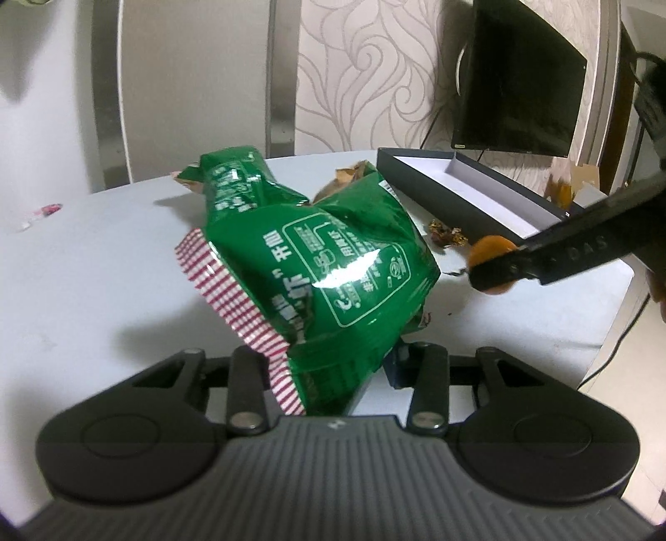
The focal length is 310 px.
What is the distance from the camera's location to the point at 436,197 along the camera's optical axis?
1.147 feet

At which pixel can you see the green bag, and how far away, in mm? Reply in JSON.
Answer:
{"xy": [316, 266], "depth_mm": 93}

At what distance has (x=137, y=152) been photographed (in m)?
0.44

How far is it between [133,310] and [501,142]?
102.3cm

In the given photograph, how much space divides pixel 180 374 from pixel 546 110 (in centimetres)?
130.3

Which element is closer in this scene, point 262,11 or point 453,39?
point 262,11

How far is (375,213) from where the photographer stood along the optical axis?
4.71 inches

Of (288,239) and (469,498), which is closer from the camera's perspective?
(469,498)

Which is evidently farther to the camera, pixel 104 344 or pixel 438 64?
pixel 438 64

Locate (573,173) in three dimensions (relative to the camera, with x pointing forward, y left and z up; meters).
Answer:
(1.167, -1.164, 0.406)

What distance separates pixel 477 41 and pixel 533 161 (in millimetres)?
752

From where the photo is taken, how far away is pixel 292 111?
1.765 feet

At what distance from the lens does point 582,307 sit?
236 millimetres

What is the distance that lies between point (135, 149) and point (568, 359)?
2.154ft

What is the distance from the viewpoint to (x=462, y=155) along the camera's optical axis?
1.653 ft

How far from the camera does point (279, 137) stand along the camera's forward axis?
0.56 metres

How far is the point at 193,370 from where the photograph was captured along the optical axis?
0.257ft

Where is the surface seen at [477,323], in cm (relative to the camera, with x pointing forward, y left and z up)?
(21.3, -10.5, -5.1)
